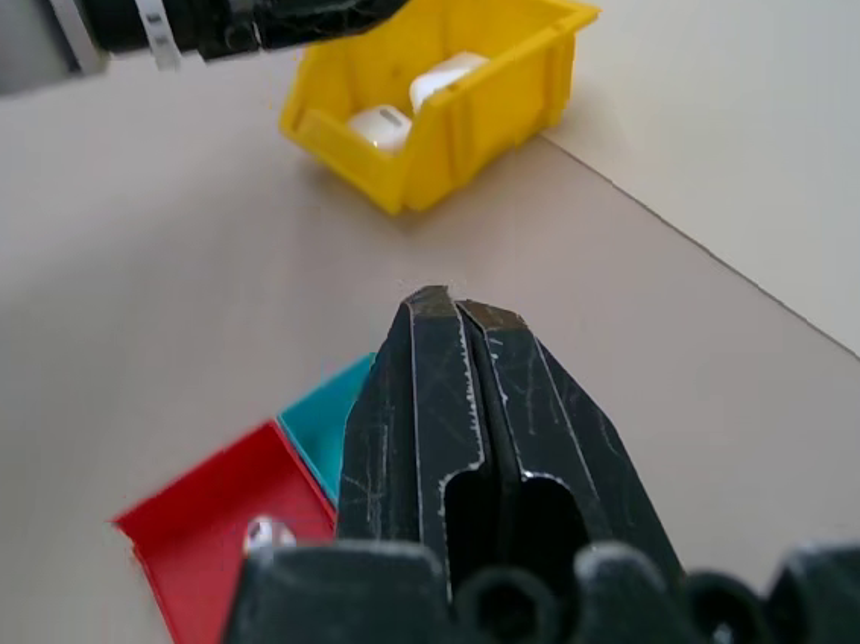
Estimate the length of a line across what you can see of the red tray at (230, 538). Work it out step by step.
Real size: about 7.3 cm
Edge pixels: (154, 588), (315, 484)
Apparent size = sqrt((315 - 154)^2 + (588 - 484)^2) = 192 px
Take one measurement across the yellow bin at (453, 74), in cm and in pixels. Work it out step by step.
Real size: about 18.0 cm
Edge pixels: (320, 159), (570, 0)
Apparent size = sqrt((570 - 320)^2 + (159 - 0)^2) = 296 px
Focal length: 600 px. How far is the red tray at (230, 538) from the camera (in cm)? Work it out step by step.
Depth = focal length * real size / apparent size = 600 * 7.3 / 192 = 22.8 cm
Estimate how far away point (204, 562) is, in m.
0.238
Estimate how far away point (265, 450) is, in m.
0.242
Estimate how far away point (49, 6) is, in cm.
24.1
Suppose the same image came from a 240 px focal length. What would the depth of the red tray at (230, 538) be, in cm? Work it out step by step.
Depth = focal length * real size / apparent size = 240 * 7.3 / 192 = 9.1 cm
